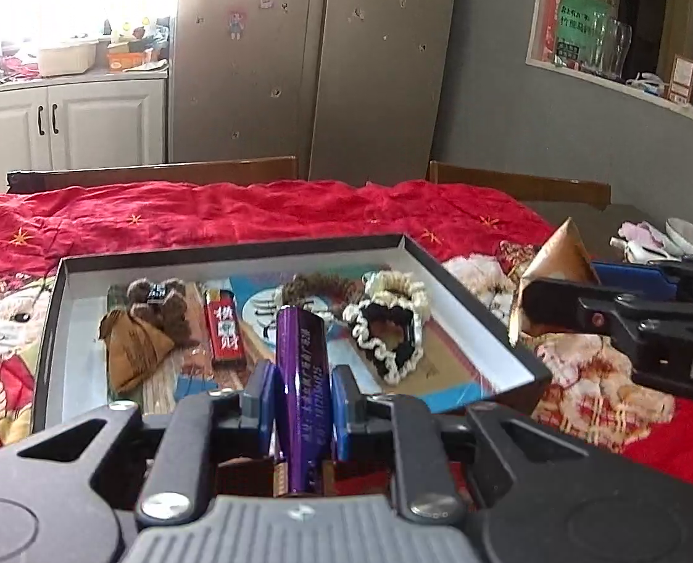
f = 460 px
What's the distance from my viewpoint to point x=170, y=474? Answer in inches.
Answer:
2.6 inches.
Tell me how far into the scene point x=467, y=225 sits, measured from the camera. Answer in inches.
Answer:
22.9 inches.
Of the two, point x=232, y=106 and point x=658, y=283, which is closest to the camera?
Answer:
Point x=658, y=283.
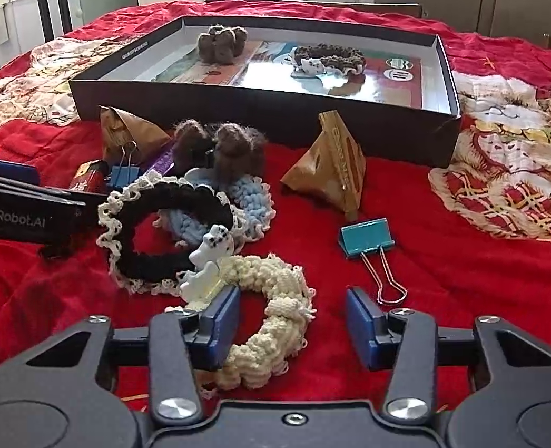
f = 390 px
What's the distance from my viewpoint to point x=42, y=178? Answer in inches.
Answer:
10.3 inches.
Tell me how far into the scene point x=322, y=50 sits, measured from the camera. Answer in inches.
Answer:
14.9 inches.
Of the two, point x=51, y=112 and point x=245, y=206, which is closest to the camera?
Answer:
Point x=245, y=206.
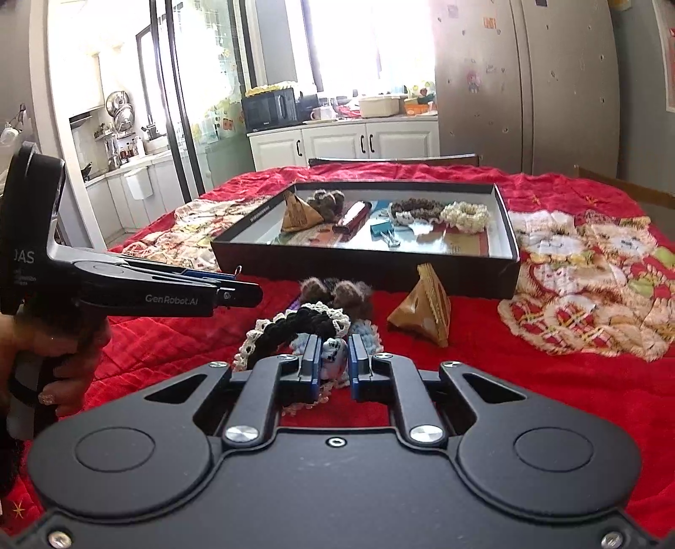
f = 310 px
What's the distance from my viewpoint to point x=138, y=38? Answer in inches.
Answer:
97.6 inches.
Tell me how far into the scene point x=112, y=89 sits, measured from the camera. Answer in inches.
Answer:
107.1 inches.
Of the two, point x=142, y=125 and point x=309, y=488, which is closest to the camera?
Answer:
Point x=309, y=488.
